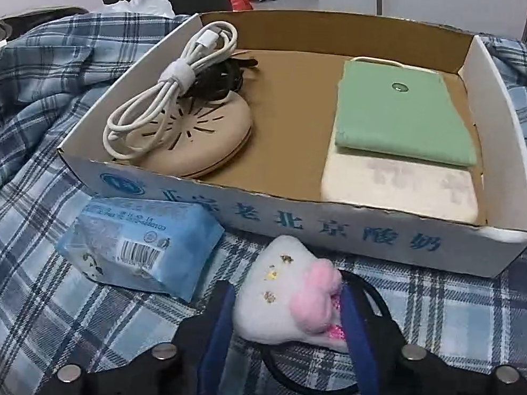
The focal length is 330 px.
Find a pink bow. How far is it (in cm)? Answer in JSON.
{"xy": [310, 305], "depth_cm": 10.9}
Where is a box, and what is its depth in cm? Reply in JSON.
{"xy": [307, 73], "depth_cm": 23.4}
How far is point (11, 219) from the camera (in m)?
0.182
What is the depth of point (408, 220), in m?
0.109
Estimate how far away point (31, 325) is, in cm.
13.3
